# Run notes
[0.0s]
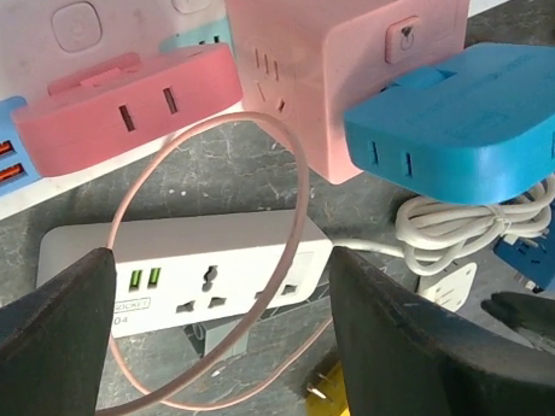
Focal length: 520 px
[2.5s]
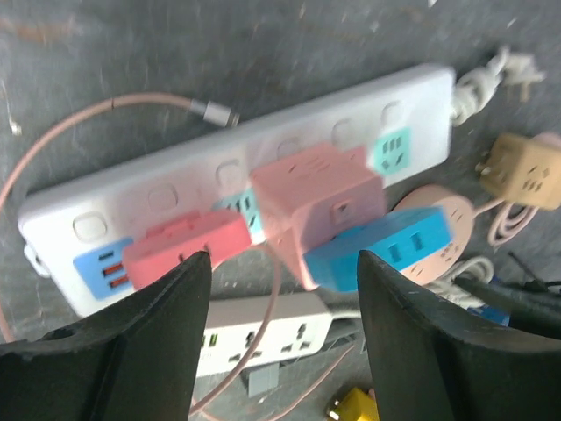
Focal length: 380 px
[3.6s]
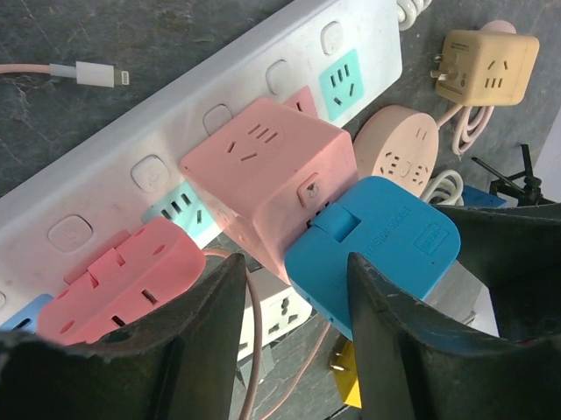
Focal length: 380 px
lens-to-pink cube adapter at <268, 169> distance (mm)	158
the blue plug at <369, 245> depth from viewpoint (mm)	157
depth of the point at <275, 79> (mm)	201
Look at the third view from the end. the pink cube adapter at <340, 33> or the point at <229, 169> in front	pink cube adapter at <340, 33>
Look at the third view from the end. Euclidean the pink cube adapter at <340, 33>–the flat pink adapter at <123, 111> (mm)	66
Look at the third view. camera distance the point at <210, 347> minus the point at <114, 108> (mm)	-99
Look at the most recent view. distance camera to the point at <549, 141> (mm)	699
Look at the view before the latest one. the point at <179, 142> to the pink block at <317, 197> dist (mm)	100
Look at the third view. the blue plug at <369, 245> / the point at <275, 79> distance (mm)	103
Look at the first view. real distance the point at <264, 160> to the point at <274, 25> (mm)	124
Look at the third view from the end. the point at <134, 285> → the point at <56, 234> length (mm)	43
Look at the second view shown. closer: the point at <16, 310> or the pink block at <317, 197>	pink block at <317, 197>
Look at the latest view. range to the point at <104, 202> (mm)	170
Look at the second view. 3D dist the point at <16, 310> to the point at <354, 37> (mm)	288
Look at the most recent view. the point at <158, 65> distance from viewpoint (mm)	191
